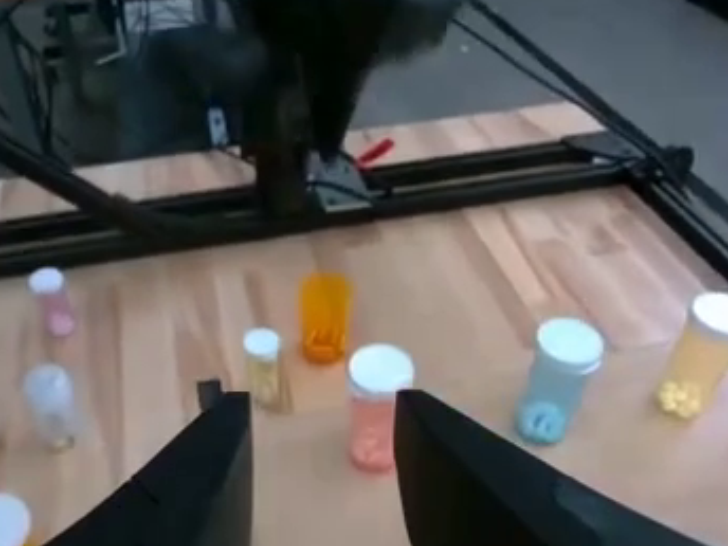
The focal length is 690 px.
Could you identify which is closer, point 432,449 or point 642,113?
point 432,449

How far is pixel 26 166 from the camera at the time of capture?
0.572m

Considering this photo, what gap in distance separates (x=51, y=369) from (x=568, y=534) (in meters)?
0.466

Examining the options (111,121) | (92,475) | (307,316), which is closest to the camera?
(92,475)

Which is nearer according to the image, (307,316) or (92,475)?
(92,475)

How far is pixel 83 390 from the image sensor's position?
1.734 ft

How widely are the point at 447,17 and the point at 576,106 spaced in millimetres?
599

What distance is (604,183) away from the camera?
0.771 meters

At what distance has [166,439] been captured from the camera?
19.53 inches

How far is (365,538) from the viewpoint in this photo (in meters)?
0.290

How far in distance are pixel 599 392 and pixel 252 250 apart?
1.307 ft

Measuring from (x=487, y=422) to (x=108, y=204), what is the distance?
17.02 inches

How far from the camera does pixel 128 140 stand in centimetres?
216.1

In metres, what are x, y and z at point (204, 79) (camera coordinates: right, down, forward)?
(-0.076, -0.091, 0.321)

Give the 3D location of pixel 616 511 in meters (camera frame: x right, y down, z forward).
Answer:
(0.025, 0.024, 0.072)

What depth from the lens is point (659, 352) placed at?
381mm

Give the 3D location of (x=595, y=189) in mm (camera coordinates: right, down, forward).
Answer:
(241, -87, 773)

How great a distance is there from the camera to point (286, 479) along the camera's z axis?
0.310m

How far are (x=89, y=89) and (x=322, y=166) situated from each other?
6.729 feet

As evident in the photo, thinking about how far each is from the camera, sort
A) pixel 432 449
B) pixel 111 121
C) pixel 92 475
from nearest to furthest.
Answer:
pixel 432 449 → pixel 92 475 → pixel 111 121

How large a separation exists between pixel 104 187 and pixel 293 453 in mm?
532

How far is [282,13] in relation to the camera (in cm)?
35.8

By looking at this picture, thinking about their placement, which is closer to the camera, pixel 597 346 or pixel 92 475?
pixel 597 346
